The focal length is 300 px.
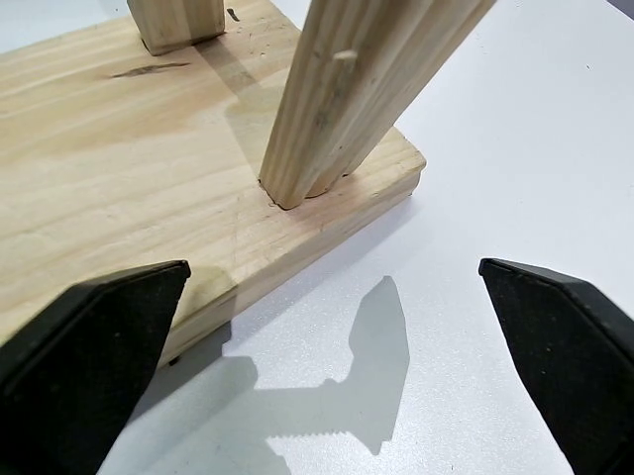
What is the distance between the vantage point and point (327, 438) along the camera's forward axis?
11.1 centimetres

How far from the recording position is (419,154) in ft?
0.472

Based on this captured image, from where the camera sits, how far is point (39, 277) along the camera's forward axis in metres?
0.090

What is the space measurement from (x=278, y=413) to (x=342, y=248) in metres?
0.074

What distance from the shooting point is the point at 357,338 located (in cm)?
12.7

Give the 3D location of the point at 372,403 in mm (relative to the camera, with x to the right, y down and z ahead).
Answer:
(17, 60, 118)

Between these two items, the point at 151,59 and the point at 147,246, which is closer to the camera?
the point at 147,246

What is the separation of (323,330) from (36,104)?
0.156 meters

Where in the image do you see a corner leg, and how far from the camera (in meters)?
[326, 120], 0.080 meters

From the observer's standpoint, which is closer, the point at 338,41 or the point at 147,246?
the point at 338,41

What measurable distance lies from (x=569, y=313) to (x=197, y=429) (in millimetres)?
118

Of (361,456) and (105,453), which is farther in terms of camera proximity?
(361,456)

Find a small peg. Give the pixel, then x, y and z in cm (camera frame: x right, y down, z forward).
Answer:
(343, 59), at (0.3, -4.3, 6.8)

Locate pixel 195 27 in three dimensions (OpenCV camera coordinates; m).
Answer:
(-0.065, -0.109, 0.146)

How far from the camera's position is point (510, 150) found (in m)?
0.183

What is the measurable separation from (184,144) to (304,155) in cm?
6.5

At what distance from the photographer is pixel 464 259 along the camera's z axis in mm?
150

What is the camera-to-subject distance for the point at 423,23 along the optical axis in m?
0.064

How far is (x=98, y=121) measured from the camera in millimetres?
128
